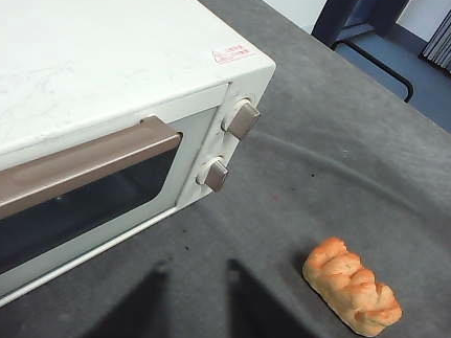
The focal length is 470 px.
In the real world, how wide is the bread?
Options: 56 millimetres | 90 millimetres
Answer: 56 millimetres
